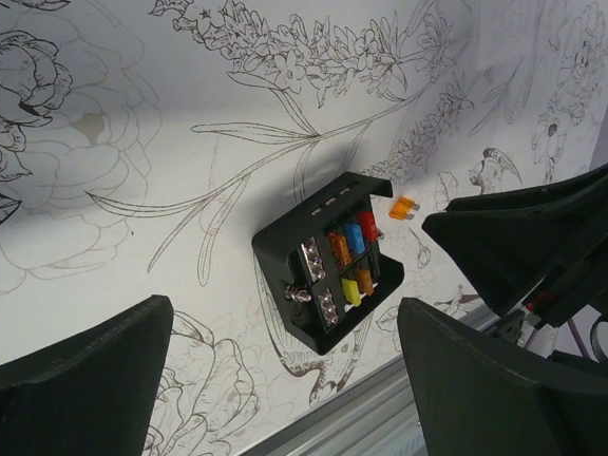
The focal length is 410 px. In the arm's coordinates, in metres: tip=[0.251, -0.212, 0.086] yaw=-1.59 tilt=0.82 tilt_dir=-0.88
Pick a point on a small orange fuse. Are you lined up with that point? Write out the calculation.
Small orange fuse: at (404, 205)
Where the gripper would land if lowered straight down: (174, 243)
Gap right in the image ≈ 0.189 m
Gap up in the image ≈ -0.012 m, after correcting for the viewing angle (in raw pixels, the point is above the landing spot)
Image right, in the arm's axes = (cos(yaw), sin(yaw)) = (cos(-1.59), sin(-1.59)) = (-0.019, -1.000)
Image up, in the arm's axes = (-sin(yaw), cos(yaw)) = (1.000, -0.019)
Move = gap right × image right + gap up × image up = 0.189 × (-0.019, -1.000) + (-0.012) × (1.000, -0.019) = (-0.016, -0.189) m
New position = tip + move = (0.251, -0.212) + (-0.016, -0.189) = (0.235, -0.401) m
Length of the move = √((-0.016)² + (-0.189)²) = 0.190 m
Lined up (within 0.02 m)? 0.190 ≥ 0.02, so no
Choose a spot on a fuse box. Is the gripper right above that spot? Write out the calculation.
Fuse box: at (326, 271)
Where the gripper would land if lowered straight down: (174, 243)
Gap right in the image ≈ 0.084 m
Gap up in the image ≈ -0.030 m
Image right, in the arm's axes = (cos(yaw), sin(yaw)) = (cos(-1.59), sin(-1.59)) = (-0.019, -1.000)
Image up, in the arm's axes = (-sin(yaw), cos(yaw)) = (1.000, -0.019)
Move = gap right × image right + gap up × image up = 0.084 × (-0.019, -1.000) + (-0.030) × (1.000, -0.019) = (-0.032, -0.083) m
New position = tip + move = (0.251, -0.212) + (-0.032, -0.083) = (0.219, -0.295) m
Length of the move = √((-0.032)² + (-0.083)²) = 0.089 m
Lined up (within 0.02 m)? 0.089 ≥ 0.02, so no
